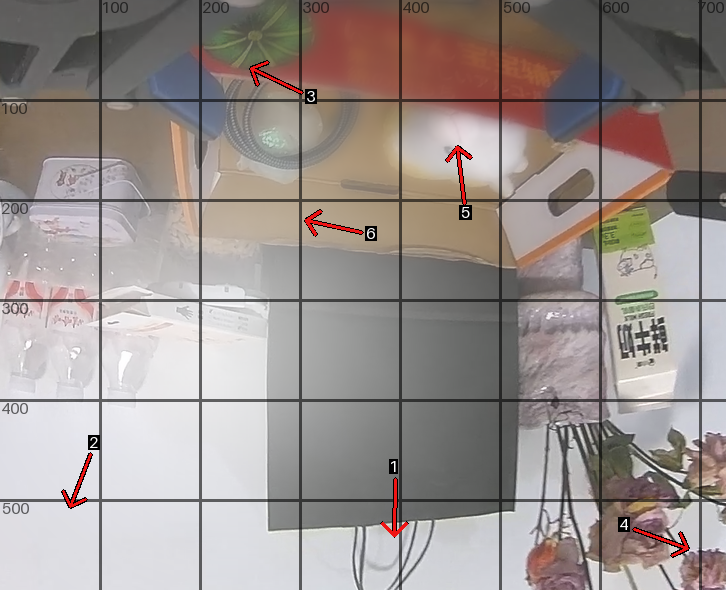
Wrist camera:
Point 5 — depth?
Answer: 25.0 centimetres.
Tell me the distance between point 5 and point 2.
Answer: 53.4 centimetres.
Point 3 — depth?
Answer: 21.4 centimetres.
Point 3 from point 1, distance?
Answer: 50.2 centimetres.
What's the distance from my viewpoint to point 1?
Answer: 52.0 centimetres.
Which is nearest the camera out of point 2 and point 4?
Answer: Point 2.
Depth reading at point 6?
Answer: 44.4 centimetres.
